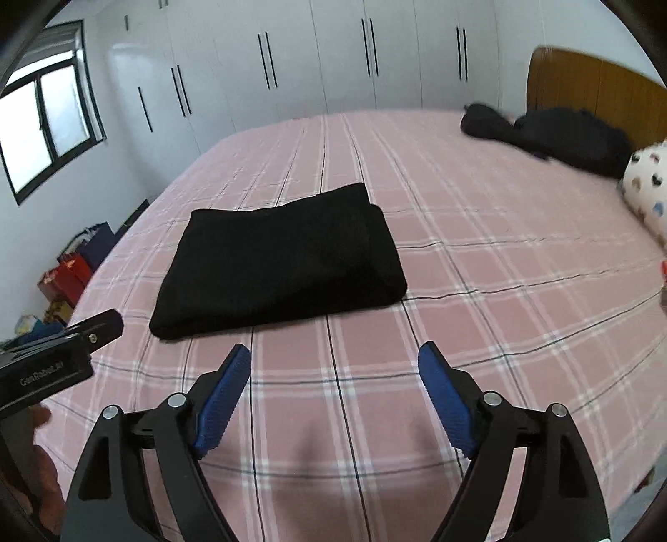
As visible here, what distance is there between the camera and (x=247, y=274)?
0.269 metres

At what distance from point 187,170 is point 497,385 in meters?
1.017

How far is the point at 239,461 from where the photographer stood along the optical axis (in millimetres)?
162

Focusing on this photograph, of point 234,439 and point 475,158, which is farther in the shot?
point 475,158

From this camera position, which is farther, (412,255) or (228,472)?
(412,255)

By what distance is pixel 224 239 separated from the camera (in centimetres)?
31.8

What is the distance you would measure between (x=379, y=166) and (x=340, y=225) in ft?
0.968

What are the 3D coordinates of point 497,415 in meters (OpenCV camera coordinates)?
(0.055, 0.046, 0.066)

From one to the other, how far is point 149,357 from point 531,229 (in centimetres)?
56.5

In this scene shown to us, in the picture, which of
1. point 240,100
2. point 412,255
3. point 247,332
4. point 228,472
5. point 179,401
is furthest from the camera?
point 240,100

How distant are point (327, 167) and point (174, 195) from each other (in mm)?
429

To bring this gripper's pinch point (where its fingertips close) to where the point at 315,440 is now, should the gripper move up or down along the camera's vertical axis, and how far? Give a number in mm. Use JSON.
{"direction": "down", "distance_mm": 89}

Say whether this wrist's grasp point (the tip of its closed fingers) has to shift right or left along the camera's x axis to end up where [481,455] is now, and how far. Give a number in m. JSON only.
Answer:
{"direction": "right", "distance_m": 0.041}

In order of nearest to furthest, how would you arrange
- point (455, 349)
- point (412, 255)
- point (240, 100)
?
point (455, 349) < point (412, 255) < point (240, 100)

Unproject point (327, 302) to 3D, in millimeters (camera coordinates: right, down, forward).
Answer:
(-7, 22, 251)

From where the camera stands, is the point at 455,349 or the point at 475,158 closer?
the point at 455,349

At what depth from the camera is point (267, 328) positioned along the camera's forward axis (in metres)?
0.255

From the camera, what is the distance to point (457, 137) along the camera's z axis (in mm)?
651

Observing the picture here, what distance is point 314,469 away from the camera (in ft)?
0.513

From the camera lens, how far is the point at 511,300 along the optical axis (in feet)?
0.783

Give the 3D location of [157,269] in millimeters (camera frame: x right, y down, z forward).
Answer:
(-292, -17, 351)

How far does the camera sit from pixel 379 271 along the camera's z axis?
0.252 metres

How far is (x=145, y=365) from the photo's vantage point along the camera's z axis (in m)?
0.230

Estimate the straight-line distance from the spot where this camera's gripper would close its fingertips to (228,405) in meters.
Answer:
0.061

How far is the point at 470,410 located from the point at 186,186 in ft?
2.564

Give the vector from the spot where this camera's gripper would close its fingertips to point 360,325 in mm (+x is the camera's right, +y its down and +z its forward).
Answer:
(24, 7, 117)

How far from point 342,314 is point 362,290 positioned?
3.2cm
